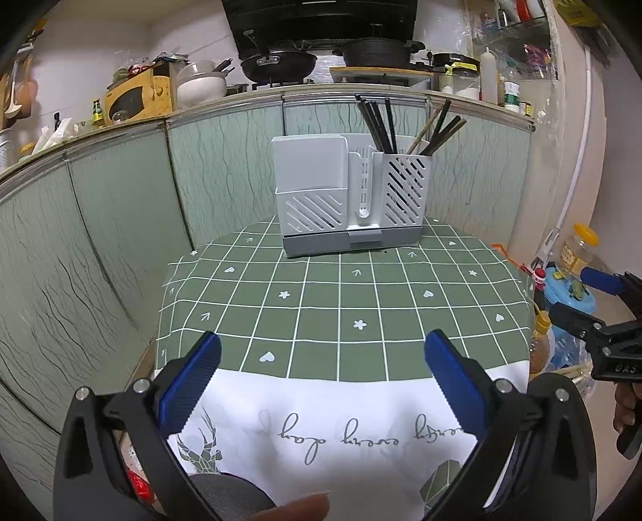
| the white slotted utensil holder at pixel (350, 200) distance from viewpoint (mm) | 363 |
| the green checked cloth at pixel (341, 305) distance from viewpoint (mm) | 305 |
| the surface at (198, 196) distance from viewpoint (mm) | 826 |
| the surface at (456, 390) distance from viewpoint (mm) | 74 |
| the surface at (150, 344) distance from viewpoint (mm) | 677 |
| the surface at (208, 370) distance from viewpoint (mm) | 92 |
